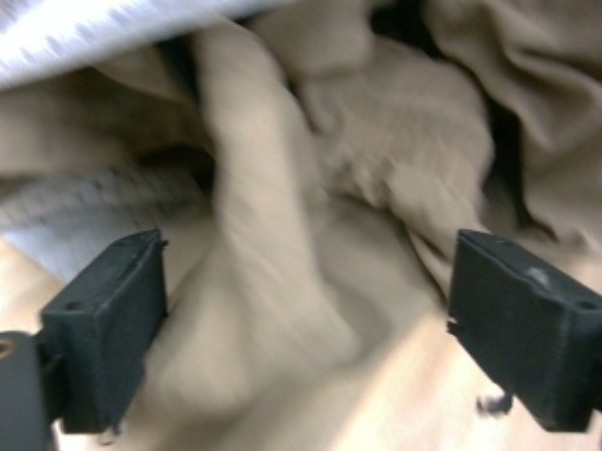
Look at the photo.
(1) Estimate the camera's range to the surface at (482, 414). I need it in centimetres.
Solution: Estimated at 14.9cm.
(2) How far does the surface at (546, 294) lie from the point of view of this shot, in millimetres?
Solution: 66mm, roughly.
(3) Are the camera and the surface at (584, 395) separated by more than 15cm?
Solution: no
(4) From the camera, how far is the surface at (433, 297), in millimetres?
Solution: Roughly 158mm from the viewpoint.
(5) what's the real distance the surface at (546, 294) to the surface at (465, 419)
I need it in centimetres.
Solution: ~10.1cm
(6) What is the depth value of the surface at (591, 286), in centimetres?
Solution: It's roughly 18.8cm from the lens.
